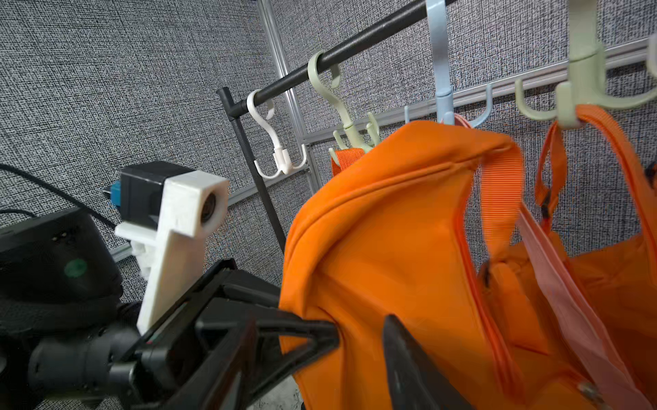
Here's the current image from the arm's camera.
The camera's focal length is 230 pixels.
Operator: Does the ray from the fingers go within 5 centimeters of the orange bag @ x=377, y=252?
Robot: Yes
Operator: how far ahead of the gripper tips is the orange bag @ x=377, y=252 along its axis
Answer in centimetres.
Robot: 4.5 centimeters
